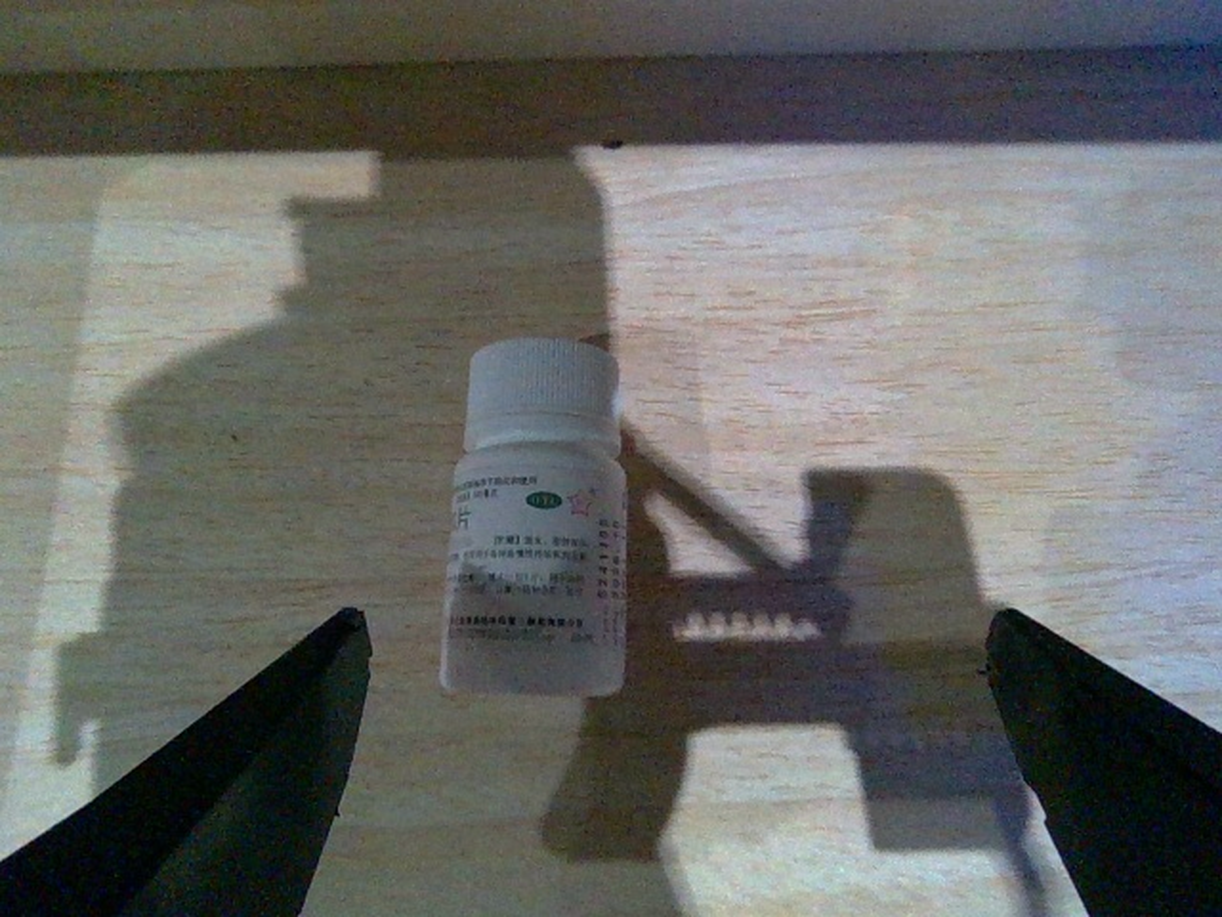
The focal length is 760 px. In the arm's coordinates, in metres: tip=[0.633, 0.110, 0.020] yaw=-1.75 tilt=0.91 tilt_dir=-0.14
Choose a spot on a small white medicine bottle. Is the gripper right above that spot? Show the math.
Small white medicine bottle: at (537, 526)
Where the gripper would land: (664, 675)
Gap right in the picture: about -0.020 m
Gap up in the picture: about 0.019 m
Picture right, in the arm's axes = (cos(yaw), sin(yaw)) = (cos(-1.75), sin(-1.75)) = (-0.178, -0.984)
Picture up, in the arm's axes = (-sin(yaw), cos(yaw)) = (0.984, -0.178)
Move = gap right * picture right + gap up * picture up = -0.020 * (-0.178, -0.984) + 0.019 * (0.984, -0.178) = (0.022, 0.016) m
Goal = tip + move = (0.633, 0.110) + (0.022, 0.016) = (0.655, 0.126) m
Distance to move = sqrt(0.022^2 + 0.016^2) = 0.027 m
Lined up (within 0.02 m)? 0.027 >= 0.02, so no
